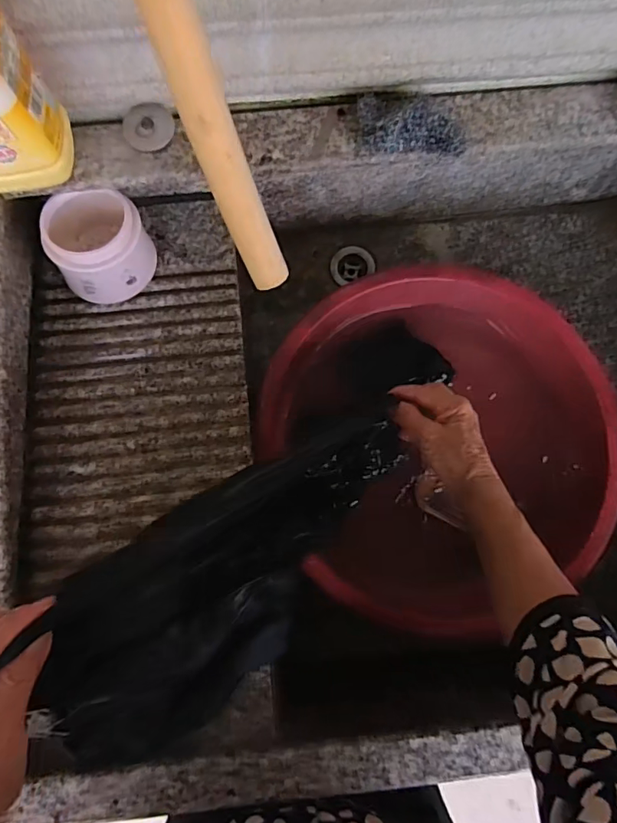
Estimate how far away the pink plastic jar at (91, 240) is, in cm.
50.5
